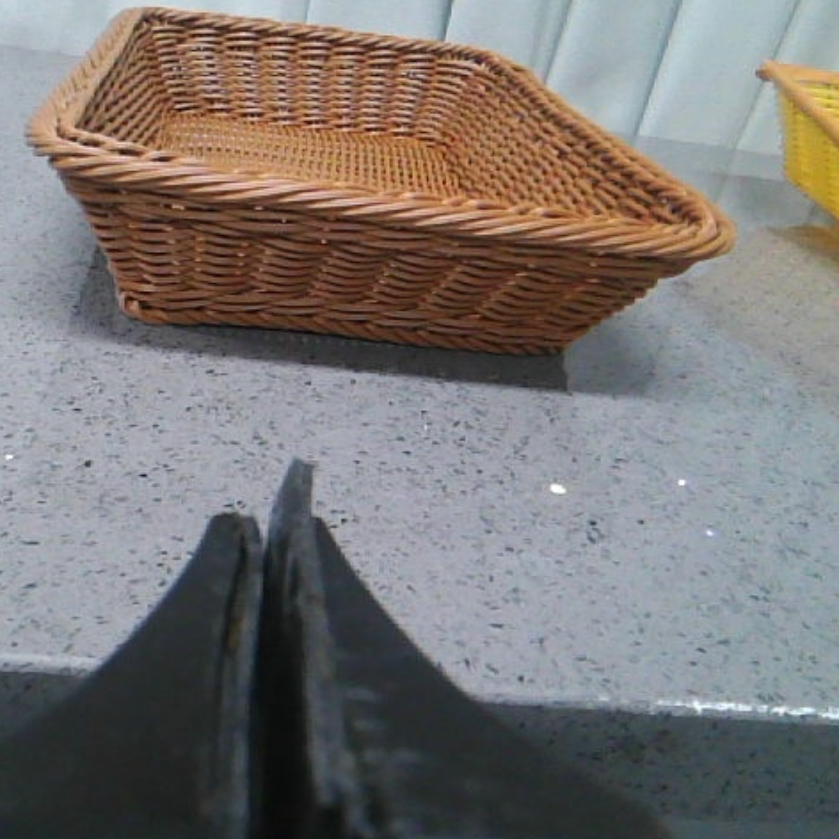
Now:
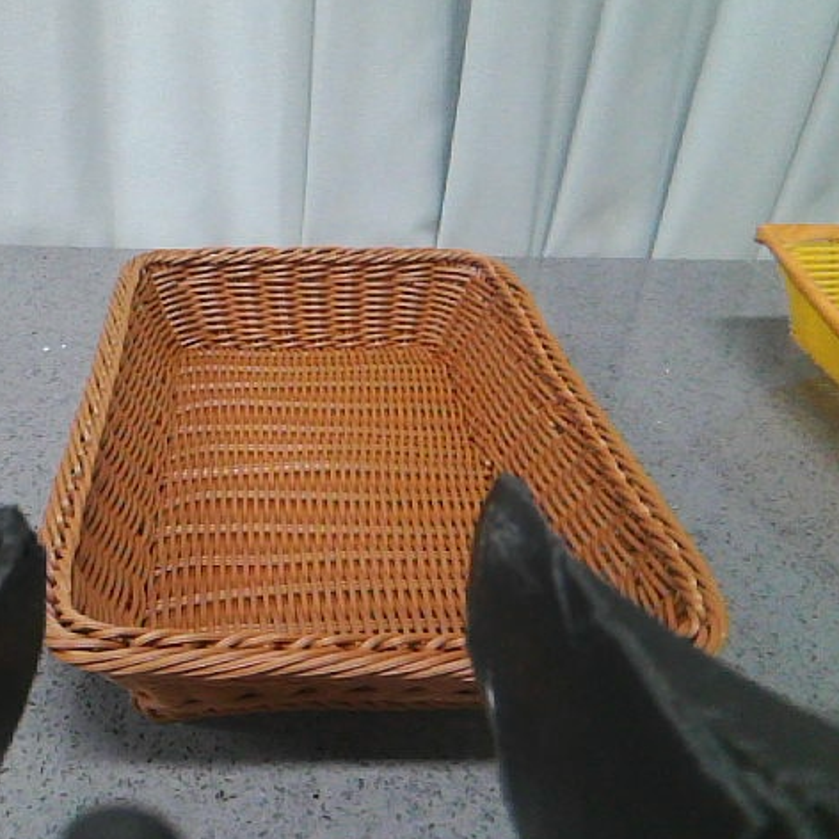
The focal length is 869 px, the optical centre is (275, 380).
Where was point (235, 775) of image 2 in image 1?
[226, 362]
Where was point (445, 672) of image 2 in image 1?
[459, 222]
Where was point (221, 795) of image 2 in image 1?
[211, 372]
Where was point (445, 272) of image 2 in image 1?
[448, 66]
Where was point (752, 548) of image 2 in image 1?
[738, 299]
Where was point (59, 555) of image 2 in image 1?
[62, 114]
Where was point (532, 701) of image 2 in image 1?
on the gripper
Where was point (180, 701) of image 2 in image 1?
[174, 291]
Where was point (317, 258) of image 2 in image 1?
[321, 35]
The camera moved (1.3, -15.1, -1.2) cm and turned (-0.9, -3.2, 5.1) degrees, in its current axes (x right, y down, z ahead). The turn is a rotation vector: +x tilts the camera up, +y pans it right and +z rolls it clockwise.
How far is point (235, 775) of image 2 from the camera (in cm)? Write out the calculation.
In image 1: (226, 362)
Lens distortion: small
Without the rotation = (226, 362) rotated by (0.9, 3.2, -5.1) degrees = (273, 351)
Disparity in y = 351 - 775 = -424 px
Pixels from centre = 351 - 380 = -29 px
Depth = (focal length * move down - pixels from centre * move ahead) / disparity = (869 * (-15.1) - (-29) * (-1.2)) / (-424) = (-13121.9 - 34.8) / (-424) = -13156.7 / (-424) = 31.0 cm
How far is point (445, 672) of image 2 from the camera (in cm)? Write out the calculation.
In image 1: (459, 222)
Lens distortion: small
Without the rotation = (459, 222) rotated by (0.9, 3.2, -5.1) degrees = (495, 188)
Disparity in y = 188 - 672 = -484 px
Pixels from centre = 188 - 380 = -192 px
Depth = (focal length * move down - pixels from centre * move ahead) / disparity = (869 * (-15.1) - (-192) * (-1.2)) / (-484) = (-13121.9 - 230.4) / (-484) = -13352.3 / (-484) = 27.6 cm
